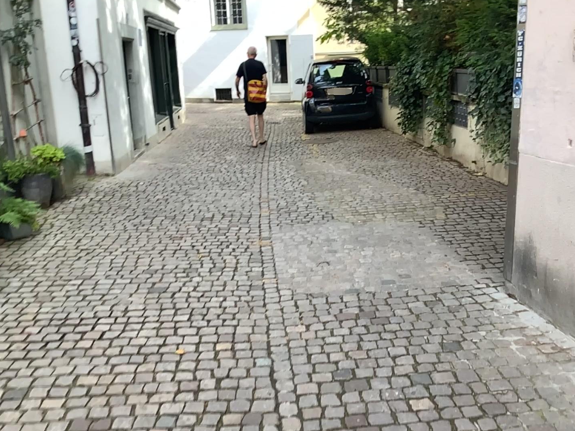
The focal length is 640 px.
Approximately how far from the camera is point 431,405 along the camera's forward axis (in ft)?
9.03

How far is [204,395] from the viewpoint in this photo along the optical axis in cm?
293

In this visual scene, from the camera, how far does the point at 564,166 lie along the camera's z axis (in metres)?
3.22

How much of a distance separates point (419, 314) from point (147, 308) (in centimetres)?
167

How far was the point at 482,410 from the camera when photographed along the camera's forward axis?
8.77 feet

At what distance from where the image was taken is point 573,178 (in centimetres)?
314

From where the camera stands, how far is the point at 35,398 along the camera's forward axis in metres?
2.92

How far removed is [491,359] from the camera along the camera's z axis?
3111 millimetres

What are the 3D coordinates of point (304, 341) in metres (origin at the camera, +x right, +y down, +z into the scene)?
(0.09, 0.68, 3.46)

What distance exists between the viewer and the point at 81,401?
2890 mm

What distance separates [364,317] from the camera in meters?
3.73

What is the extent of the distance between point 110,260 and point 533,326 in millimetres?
3129

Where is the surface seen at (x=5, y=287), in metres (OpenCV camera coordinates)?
(-1.91, 0.49, 4.39)

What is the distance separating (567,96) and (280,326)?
1.95 m

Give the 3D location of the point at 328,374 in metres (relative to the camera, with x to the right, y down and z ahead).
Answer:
(0.20, 0.77, 3.09)
